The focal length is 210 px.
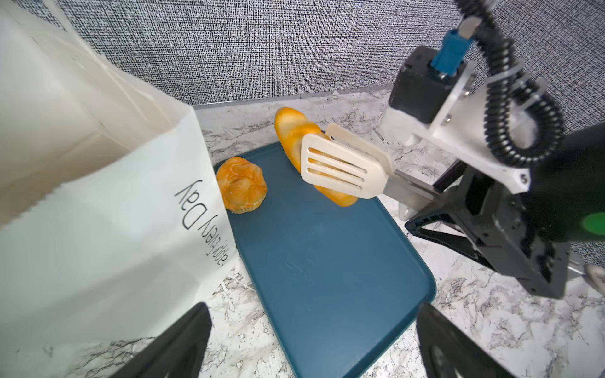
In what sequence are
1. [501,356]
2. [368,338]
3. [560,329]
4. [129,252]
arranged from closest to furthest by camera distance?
[129,252], [368,338], [501,356], [560,329]

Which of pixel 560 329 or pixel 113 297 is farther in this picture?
pixel 560 329

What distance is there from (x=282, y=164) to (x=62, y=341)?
1.124 feet

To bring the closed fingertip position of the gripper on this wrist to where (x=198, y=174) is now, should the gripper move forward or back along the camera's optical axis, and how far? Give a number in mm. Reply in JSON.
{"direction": "forward", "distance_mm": 39}

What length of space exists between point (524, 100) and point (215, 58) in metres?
0.49

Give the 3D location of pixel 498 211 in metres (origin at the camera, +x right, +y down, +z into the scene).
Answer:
(0.100, 0.009, 0.113)

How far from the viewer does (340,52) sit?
0.53m

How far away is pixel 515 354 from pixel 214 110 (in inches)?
27.44

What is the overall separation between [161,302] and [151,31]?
1.362 ft

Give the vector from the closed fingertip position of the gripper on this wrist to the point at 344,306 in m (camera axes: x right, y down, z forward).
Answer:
(0.051, 0.112, 0.229)

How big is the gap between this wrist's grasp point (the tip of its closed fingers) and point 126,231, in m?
0.10

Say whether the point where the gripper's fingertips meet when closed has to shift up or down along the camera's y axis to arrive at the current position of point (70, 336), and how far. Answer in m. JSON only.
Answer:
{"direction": "down", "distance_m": 0.018}

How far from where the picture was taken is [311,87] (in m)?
0.57

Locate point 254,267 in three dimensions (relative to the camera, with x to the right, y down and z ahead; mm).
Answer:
(-87, 107, 323)

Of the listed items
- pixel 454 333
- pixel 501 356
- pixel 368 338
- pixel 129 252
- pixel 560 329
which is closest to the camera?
pixel 454 333

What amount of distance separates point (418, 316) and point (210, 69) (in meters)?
0.52

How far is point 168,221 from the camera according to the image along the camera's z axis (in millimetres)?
130

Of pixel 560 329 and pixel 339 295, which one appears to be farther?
pixel 560 329

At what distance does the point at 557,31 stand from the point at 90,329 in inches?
33.40

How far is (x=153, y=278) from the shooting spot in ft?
0.48

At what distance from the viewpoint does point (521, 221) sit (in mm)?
120

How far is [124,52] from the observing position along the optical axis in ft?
1.20

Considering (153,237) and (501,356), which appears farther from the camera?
(501,356)

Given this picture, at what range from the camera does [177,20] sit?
0.36m

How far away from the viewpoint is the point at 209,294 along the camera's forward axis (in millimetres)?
287

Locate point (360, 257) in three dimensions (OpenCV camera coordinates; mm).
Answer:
(85, 103, 364)

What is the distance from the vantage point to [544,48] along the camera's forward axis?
19.04 inches
